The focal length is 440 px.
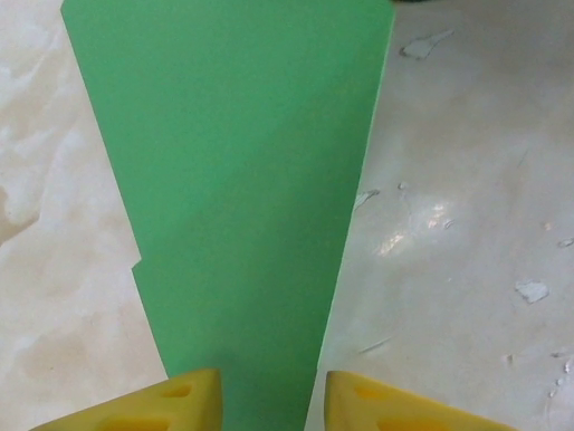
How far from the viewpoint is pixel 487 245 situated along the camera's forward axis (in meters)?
0.12

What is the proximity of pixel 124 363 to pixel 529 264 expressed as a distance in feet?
0.40

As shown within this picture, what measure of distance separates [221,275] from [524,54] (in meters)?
0.11

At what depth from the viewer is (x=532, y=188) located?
0.13 meters

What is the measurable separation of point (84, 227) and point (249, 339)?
0.230 feet

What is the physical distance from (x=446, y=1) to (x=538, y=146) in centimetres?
5.3

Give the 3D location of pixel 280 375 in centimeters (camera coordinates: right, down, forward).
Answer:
(-0.2, 4.2, 11.3)

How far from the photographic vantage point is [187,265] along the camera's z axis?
0.12 meters

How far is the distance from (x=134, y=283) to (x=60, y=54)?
88 mm

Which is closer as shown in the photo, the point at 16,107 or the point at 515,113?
the point at 515,113

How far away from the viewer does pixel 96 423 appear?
0.07 m

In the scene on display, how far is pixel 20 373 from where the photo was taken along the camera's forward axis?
137 mm

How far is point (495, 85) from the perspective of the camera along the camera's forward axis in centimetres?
13.2

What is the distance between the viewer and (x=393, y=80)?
137 mm

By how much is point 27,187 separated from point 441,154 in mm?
136

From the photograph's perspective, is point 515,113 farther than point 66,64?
No

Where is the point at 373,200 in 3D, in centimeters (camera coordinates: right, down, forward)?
(2.5, -0.4, 13.1)

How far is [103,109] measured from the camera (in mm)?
147

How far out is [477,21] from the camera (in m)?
0.14

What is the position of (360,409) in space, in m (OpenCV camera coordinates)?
(0.012, 0.032, 0.073)
